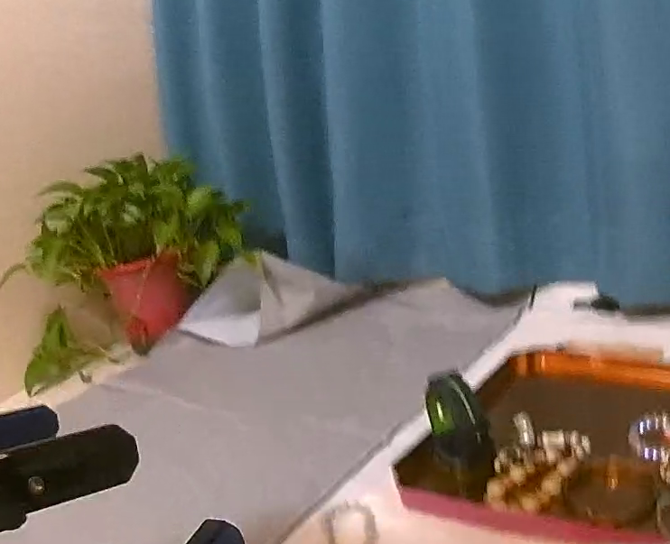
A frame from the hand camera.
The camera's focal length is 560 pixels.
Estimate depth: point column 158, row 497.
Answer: 42.2 cm
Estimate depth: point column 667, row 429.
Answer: 36.1 cm
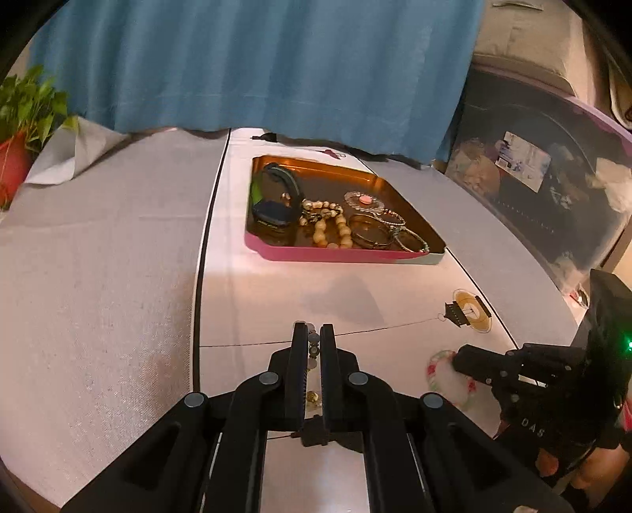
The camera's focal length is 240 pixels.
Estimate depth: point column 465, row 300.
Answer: 24.6 cm
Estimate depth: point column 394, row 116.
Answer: 48.7 cm
